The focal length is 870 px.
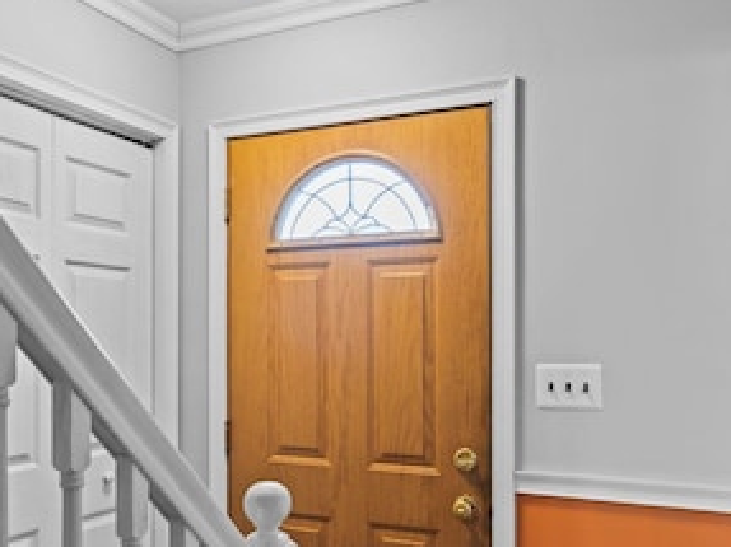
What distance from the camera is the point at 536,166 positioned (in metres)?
2.35

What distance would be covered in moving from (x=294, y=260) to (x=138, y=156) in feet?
1.97

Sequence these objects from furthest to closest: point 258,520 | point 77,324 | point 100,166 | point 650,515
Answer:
point 100,166, point 650,515, point 258,520, point 77,324

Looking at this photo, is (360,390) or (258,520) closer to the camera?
(258,520)

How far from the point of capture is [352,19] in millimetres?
2605

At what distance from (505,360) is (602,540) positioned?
52 centimetres

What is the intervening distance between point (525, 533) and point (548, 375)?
42 centimetres

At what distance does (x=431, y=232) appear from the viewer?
243 centimetres

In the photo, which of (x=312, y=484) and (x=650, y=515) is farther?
(x=312, y=484)

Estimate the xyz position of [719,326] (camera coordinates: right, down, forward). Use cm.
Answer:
(84, 13, 212)

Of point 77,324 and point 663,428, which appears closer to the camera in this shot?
point 77,324

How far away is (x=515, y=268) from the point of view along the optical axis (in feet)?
7.65

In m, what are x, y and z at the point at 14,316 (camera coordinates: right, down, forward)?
(-0.37, 0.05, 0.89)

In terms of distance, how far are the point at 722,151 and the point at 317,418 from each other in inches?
50.6

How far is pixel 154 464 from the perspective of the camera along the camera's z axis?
1.06m

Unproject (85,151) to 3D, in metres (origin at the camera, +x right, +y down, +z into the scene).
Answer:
(-0.80, -0.35, 2.47)

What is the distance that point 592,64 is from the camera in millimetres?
2304

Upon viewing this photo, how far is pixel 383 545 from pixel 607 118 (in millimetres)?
1303

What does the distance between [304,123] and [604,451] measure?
127 cm

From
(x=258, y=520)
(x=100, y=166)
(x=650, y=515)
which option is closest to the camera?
(x=258, y=520)

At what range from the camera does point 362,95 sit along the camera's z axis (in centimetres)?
257

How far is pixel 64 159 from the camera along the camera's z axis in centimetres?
240

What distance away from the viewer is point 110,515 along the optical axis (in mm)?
2467
